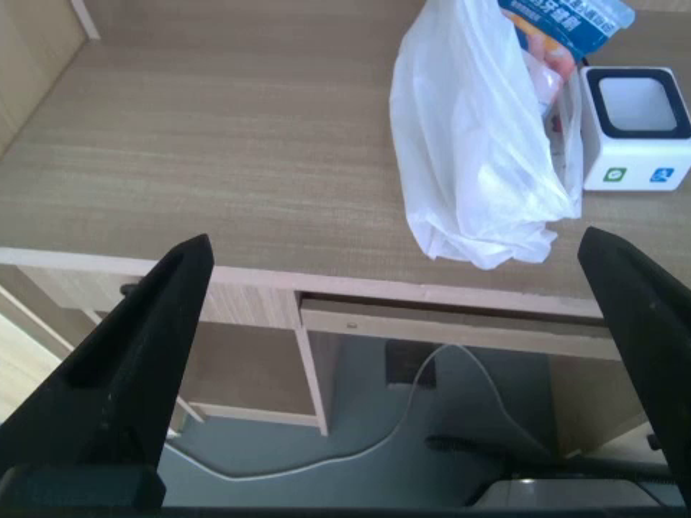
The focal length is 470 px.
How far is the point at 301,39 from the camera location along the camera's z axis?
23.19 inches

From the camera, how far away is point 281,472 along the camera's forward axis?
3.082 feet

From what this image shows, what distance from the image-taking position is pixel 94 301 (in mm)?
504

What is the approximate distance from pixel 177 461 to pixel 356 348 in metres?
0.443

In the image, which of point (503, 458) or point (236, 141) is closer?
point (236, 141)

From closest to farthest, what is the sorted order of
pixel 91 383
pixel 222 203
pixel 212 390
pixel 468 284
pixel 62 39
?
pixel 91 383
pixel 468 284
pixel 222 203
pixel 62 39
pixel 212 390

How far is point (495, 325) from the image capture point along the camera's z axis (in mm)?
470

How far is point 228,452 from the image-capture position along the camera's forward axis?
96.1 centimetres

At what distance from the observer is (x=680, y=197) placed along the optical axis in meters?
0.447

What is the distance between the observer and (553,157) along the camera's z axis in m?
0.413

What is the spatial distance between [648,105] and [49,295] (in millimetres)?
635

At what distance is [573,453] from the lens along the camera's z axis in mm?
881

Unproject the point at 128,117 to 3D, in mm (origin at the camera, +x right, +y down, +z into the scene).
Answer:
(-230, -151, 503)

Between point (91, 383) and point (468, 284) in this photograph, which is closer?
point (91, 383)

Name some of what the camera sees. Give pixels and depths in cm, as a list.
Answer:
- bag (480, 146): 33.4 cm

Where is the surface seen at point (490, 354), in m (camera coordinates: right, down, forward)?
(0.334, 0.221, 1.077)

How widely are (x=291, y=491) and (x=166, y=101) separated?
0.755 m

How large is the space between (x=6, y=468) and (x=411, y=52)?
47.2 centimetres
